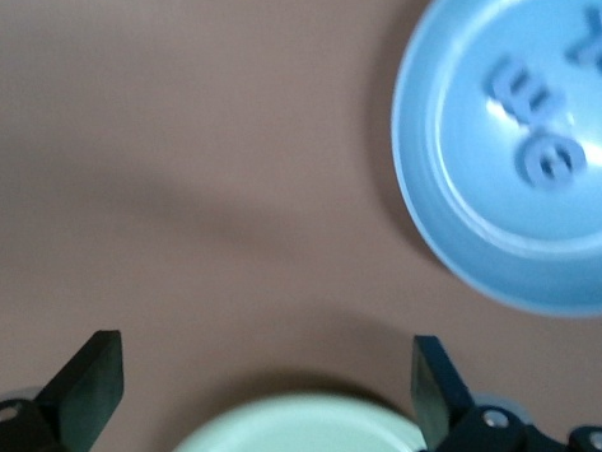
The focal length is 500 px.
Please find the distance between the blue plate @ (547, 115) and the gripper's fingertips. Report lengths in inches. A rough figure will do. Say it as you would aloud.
eight inches
